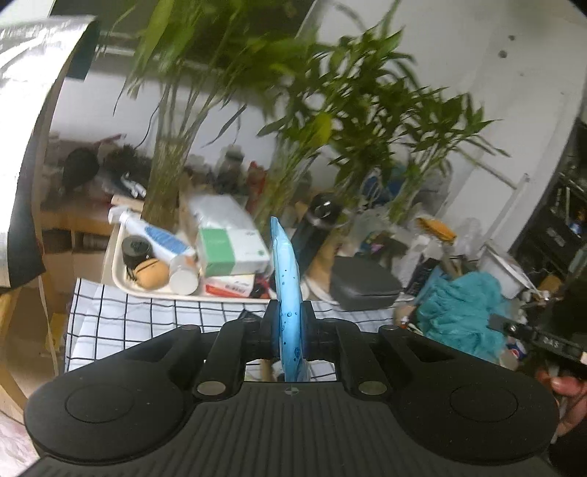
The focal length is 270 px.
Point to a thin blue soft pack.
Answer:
(284, 272)

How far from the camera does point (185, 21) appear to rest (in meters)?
0.31

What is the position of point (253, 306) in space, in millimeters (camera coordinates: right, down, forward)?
(-76, 125, 541)

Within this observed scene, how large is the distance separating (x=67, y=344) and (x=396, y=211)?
0.94 metres

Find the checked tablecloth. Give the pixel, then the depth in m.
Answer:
(121,316), 0.373 m

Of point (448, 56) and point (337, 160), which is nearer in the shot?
point (337, 160)

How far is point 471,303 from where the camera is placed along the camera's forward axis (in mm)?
264

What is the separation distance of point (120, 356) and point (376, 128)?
2.388 ft

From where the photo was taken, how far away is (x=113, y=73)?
0.68 metres

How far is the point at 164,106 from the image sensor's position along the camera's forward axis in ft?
1.37

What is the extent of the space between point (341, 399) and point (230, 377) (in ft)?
0.09

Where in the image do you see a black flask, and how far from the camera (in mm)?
[316, 228], 523 mm

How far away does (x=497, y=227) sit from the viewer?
1.07 metres

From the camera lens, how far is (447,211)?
1.34 metres

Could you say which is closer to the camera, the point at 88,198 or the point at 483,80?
the point at 88,198

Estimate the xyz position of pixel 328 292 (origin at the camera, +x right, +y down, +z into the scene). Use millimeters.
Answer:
(93, 117, 657)

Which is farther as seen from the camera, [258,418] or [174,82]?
[174,82]

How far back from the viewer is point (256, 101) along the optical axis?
3.165 ft

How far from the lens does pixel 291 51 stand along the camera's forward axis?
0.38 meters

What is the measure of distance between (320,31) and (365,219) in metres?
0.76
